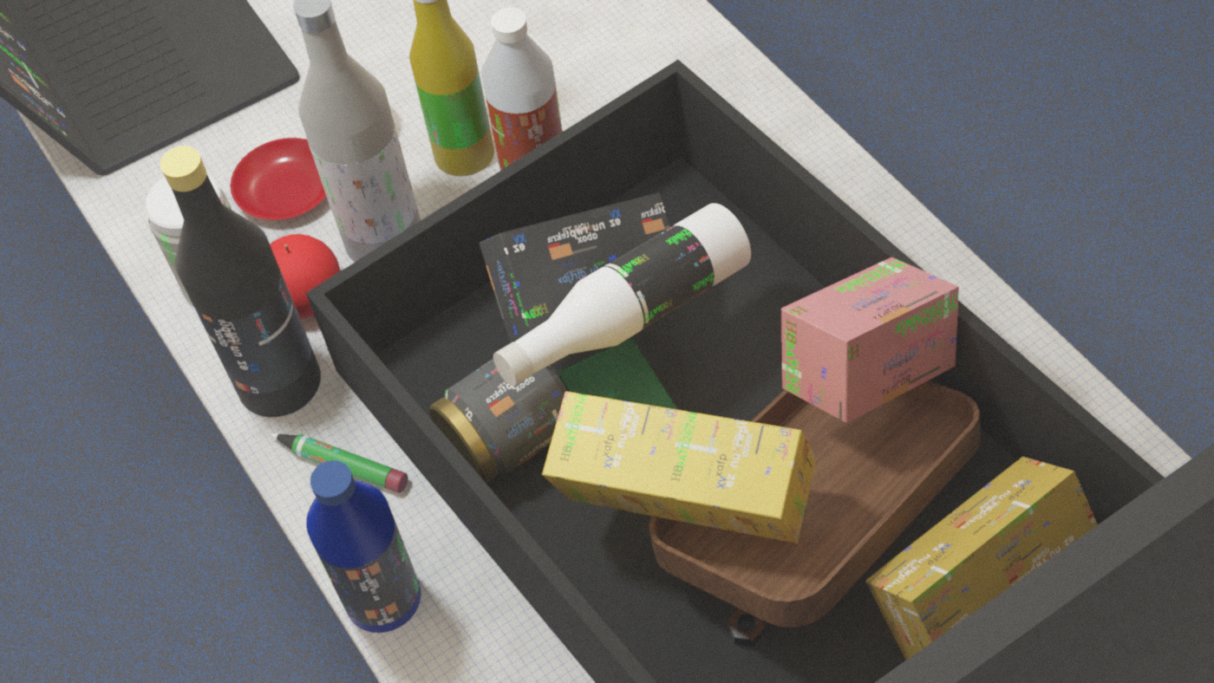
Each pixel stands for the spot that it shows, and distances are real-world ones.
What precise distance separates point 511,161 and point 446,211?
13.6 centimetres

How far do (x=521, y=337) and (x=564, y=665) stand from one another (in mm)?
264

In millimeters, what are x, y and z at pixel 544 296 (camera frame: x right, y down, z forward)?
(-50, -36, 1304)

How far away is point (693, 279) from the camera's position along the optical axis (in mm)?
1301

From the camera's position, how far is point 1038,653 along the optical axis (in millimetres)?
733

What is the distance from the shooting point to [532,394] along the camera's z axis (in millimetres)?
1307

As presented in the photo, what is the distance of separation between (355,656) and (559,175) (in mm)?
1032

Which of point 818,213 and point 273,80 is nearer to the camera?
point 818,213

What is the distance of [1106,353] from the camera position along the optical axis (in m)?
2.415

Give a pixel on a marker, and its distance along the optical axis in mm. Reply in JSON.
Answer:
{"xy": [354, 461], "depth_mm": 1359}

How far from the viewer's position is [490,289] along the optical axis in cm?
146.9

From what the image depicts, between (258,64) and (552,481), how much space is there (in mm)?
647

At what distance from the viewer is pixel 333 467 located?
1.148 metres

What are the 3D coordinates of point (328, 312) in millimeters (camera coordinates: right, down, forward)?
(-230, -24, 1322)

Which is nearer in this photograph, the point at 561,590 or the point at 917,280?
the point at 561,590

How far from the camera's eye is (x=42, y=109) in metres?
1.519

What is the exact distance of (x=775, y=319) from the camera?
4.683ft

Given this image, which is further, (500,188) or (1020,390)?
(500,188)
